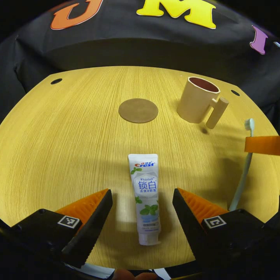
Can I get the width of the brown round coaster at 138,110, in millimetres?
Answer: 84 millimetres.
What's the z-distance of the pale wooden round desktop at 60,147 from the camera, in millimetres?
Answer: 176 millimetres.
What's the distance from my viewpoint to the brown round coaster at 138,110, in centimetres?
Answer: 24.7 centimetres.
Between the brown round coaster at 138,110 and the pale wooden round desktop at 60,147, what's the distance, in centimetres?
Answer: 17.1 centimetres.
